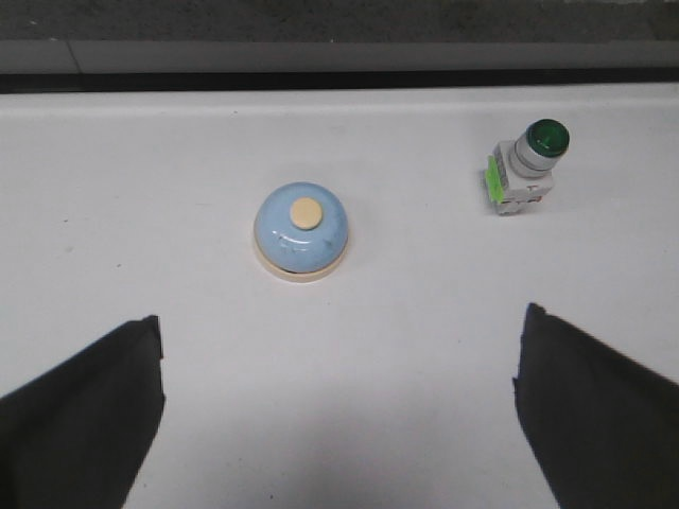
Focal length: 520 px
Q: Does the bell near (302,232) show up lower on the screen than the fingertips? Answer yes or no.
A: No.
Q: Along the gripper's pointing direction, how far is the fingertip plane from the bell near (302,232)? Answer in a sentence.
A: Measured along the approach axis, the fingertips are short of the bell near (302,232) by 7.2 in.
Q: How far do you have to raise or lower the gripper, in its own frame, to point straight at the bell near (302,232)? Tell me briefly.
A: Go 1.3 in down.
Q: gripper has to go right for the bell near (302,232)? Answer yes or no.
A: no
